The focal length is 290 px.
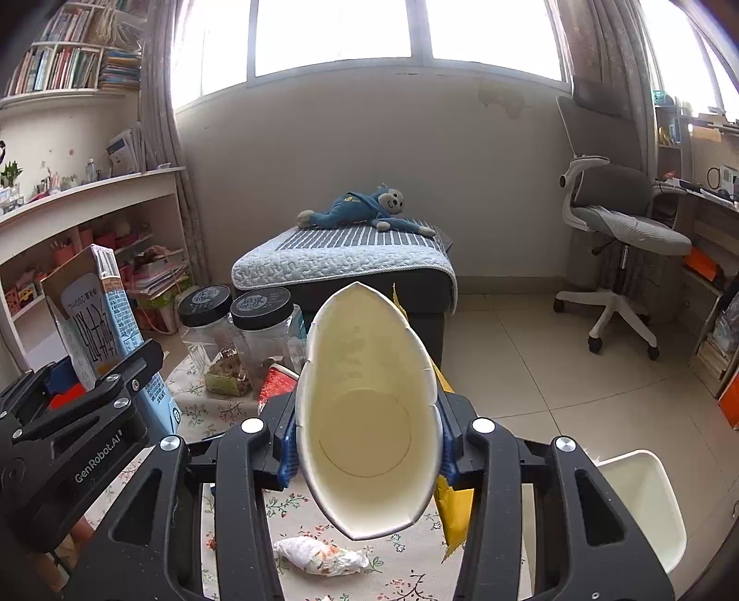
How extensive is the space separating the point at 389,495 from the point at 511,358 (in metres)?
0.919

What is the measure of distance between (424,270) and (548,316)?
0.808 m

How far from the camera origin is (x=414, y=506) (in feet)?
0.229

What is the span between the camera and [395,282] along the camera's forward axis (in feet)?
2.061

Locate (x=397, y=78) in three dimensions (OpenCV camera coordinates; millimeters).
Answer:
(116, -929, 912)

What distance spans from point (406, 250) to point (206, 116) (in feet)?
3.991

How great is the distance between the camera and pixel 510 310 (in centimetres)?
113.9

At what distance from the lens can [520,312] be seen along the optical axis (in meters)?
1.115

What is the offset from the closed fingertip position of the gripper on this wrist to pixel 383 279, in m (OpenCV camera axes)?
(0.029, -0.087, 0.498)

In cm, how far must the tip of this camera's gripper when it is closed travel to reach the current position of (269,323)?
26.1

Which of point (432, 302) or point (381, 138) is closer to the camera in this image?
point (432, 302)

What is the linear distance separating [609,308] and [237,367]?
1288 mm

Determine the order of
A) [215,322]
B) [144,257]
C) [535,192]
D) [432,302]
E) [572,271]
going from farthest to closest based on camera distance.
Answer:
[572,271]
[535,192]
[144,257]
[432,302]
[215,322]

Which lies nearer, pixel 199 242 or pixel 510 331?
pixel 510 331

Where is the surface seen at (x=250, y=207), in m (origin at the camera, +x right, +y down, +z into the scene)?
(-0.555, -0.441, 1.195)

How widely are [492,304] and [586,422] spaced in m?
0.709

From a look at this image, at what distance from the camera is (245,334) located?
0.356 meters

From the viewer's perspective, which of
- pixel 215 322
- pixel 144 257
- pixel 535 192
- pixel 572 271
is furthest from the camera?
pixel 572 271

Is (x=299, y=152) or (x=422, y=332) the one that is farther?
(x=299, y=152)

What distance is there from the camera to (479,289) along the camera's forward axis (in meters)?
1.293

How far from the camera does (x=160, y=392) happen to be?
0.126m

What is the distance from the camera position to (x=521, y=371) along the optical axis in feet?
2.613

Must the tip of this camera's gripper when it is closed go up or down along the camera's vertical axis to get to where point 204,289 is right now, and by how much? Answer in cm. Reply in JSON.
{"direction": "up", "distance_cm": 5.7}

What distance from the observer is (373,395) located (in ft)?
0.330

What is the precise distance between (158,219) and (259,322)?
1266 millimetres

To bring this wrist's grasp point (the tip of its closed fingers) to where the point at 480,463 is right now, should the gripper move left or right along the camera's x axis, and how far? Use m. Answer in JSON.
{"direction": "right", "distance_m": 0.030}

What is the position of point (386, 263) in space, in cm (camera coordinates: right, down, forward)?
(3.7, -8.5, 62.5)
